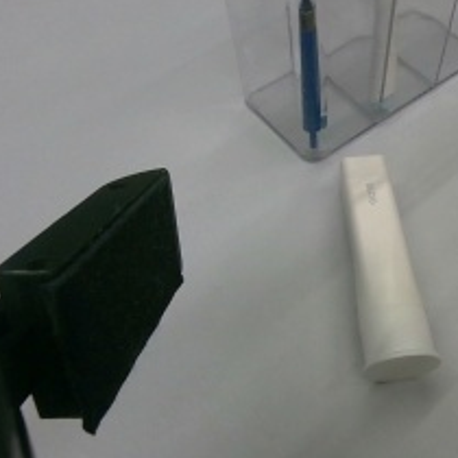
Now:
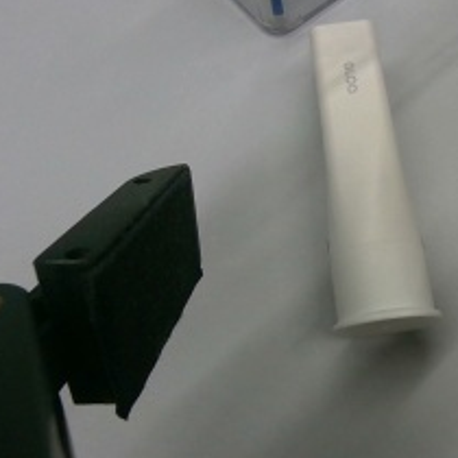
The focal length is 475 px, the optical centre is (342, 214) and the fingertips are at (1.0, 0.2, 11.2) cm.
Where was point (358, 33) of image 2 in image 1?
[375, 163]
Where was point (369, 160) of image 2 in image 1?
[387, 249]
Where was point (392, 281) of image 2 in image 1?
[407, 330]
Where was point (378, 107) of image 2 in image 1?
[392, 214]
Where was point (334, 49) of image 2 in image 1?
[359, 173]
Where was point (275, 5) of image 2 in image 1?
[312, 140]
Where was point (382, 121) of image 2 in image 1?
[396, 223]
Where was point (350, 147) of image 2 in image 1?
[373, 240]
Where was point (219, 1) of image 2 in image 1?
[268, 135]
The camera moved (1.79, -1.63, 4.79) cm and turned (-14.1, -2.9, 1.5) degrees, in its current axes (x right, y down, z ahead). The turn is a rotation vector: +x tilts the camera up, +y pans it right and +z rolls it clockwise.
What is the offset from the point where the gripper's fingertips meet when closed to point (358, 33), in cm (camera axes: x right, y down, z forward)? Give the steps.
Same point in image 1: (375, 163)
Lens distortion: small
Without the rotation = (375, 163) rotated by (14.1, 2.9, -1.5) degrees = (399, 37)
Disparity in x = 399 − 358 = 41 px
Pixels from centre = 399 − 342 = 57 px
Depth = (focal length × move right − pixels from centre × move ahead) ÷ disparity = (475 × 1.79 − 57 × 4.79) ÷ 41 = (850.25 − 273.03) ÷ 41 = 577.22 ÷ 41 = 14.1 cm
Right of the camera = (x − centre x) × depth ÷ focal length = (358 − 342) × 14.1 ÷ 475 = 0.5 cm
Down from the camera = (y − centre y) × depth ÷ focal length = (33 − 214) × 14.1 ÷ 475 = -5.4 cm
Offset = (right, down, depth) − fingertips = (0.5, -5.4, 14.1) − (1.0, 0.2, 11.2) = (-0.5, -5.6, 2.9) cm
Between the fingers? no
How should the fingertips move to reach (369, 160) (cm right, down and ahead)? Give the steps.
Same point in image 1: (387, 249)
Lens distortion: small
Without the rotation = (387, 249) rotated by (14.1, 2.9, -1.5) degrees = (412, 130)
Disparity in x = 412 − 369 = 43 px
Pixels from centre = 412 − 342 = 70 px
Depth = (focal length × move right − pixels from centre × move ahead) ÷ disparity = (475 × 1.79 − 70 × 4.79) ÷ 43 = (850.25 − 335.3) ÷ 43 = 514.95 ÷ 43 = 12.0 cm
Right of the camera = (x − centre x) × depth ÷ focal length = (369 − 342) × 12.0 ÷ 475 = 0.7 cm
Down from the camera = (y − centre y) × depth ÷ focal length = (160 − 214) × 12.0 ÷ 475 = -1.4 cm
Offset = (right, down, depth) − fingertips = (0.7, -1.4, 12.0) − (1.0, 0.2, 11.2) = (-0.3, -1.6, 0.8) cm
Between the fingers? maybe
